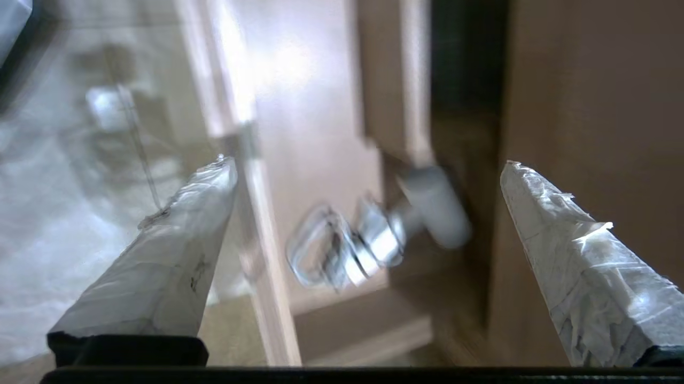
If you stretched a string from the spot at pixel (x=74, y=92) straight to the spot at pixel (x=129, y=31), how long would it be?
Options: 6.3 cm | 13.7 cm
-> 13.7 cm
If you stretched a string from the spot at pixel (x=187, y=160) straight to the spot at pixel (x=163, y=139), how long would it be?
Options: 5.8 cm | 3.4 cm | 2.0 cm
-> 5.8 cm
If you stretched a string from the spot at pixel (x=110, y=54) straight to the spot at pixel (x=7, y=117), how long would it be?
Options: 18.8 cm | 76.4 cm | 47.9 cm | 30.0 cm
-> 18.8 cm
What depth does the camera see the spot at pixel (x=129, y=31) at?
Options: 97.3 cm | 33.5 cm | 57.1 cm
-> 57.1 cm
